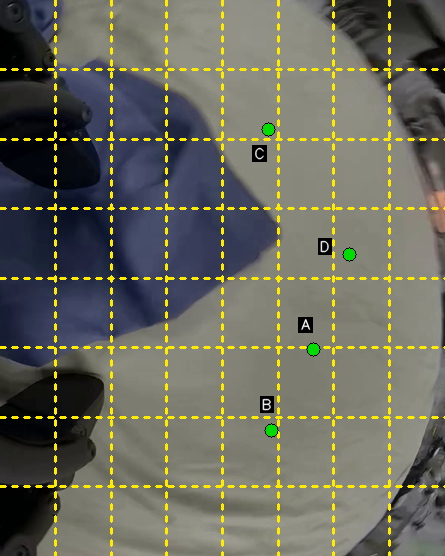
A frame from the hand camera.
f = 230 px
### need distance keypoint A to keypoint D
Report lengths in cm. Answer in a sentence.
I'd say 8.5 centimeters.

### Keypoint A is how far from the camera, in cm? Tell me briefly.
Roughly 13.7 centimeters.

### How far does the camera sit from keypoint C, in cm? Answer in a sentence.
It's 14.5 centimeters away.

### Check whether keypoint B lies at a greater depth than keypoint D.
no

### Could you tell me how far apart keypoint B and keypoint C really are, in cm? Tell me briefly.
20.5 centimeters or so.

